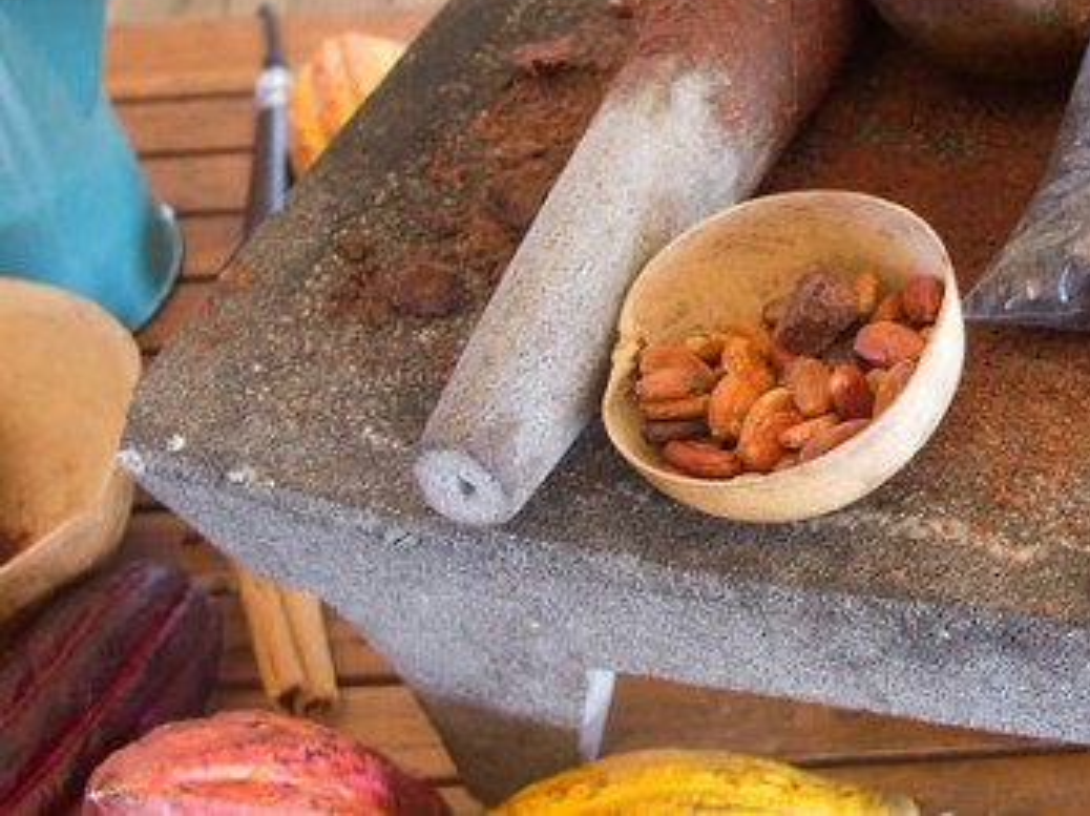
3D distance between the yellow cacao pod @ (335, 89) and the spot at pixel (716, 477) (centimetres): 42.7
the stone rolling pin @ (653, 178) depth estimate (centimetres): 89.6
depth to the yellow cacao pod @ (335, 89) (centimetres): 119.0
